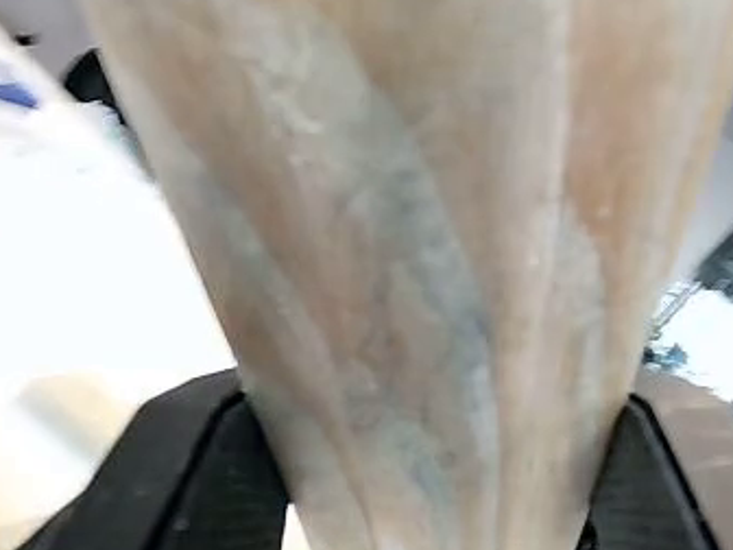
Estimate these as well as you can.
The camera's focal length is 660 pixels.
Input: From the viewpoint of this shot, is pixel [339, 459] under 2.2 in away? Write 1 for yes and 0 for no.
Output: 0
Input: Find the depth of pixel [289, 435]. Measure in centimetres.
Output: 7.6 cm
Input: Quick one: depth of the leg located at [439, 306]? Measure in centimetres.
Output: 6.0 cm
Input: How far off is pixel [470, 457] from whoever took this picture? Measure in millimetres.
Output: 71 mm
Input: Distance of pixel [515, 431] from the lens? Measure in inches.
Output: 2.7 in
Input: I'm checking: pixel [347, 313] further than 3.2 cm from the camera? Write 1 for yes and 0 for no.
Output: 1
